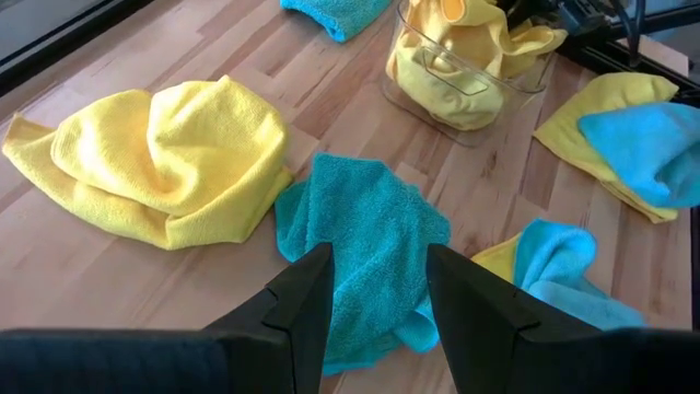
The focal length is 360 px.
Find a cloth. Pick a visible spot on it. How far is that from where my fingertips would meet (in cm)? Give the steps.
Where the fingertips would meet: pixel (385, 262), depth ≈ 11.0 cm
Cloth: pixel (159, 163), depth ≈ 29.6 cm
Forward = object depth − fingertip depth = 29.6 − 11.0 = 18.6 cm
Right of the fingertips ≈ -17.3 cm
Down from the fingertips ≈ -5.0 cm
Total distance = √(forward² + right² + down²) = √(18.6² + (-17.3)² + (-5.0)²) = 25.9 cm
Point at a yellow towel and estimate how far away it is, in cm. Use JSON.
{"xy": [618, 91], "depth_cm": 49.4}
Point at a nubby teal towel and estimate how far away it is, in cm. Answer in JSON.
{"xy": [343, 16], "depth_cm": 46.1}
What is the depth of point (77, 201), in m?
0.29
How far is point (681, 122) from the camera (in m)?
0.43
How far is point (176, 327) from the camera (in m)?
0.28
